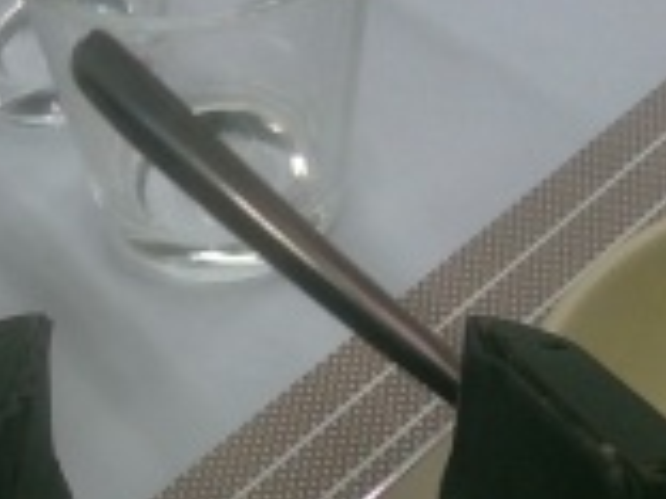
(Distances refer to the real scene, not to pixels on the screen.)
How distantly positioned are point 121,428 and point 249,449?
3.0 cm

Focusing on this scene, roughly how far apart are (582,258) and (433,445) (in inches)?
2.79

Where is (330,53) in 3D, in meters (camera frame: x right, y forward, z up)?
(-0.001, 0.187, 0.038)

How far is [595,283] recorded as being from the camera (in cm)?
14.8

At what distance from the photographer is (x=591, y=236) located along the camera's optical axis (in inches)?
9.51

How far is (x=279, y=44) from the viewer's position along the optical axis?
0.173 m

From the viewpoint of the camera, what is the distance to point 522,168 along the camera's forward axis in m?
0.256

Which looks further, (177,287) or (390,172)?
(390,172)

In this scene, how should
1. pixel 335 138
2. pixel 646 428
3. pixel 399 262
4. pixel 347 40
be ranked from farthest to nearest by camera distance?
pixel 399 262, pixel 335 138, pixel 347 40, pixel 646 428

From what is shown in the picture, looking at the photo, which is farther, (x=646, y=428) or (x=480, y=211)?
(x=480, y=211)

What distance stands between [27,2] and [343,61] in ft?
0.210

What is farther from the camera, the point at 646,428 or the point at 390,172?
the point at 390,172

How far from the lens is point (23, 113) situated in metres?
0.261

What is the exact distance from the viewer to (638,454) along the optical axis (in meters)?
0.076

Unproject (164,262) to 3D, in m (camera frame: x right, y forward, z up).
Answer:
(-0.042, 0.228, -0.003)

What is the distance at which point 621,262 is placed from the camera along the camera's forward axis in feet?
0.495

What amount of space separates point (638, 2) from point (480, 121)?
0.068m

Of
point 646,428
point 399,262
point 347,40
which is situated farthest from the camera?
point 399,262

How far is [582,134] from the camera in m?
0.264

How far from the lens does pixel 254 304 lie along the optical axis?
0.745ft

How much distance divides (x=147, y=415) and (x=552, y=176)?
0.121 m

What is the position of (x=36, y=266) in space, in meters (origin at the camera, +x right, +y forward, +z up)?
(-0.077, 0.233, -0.004)

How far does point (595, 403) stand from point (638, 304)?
0.251 feet
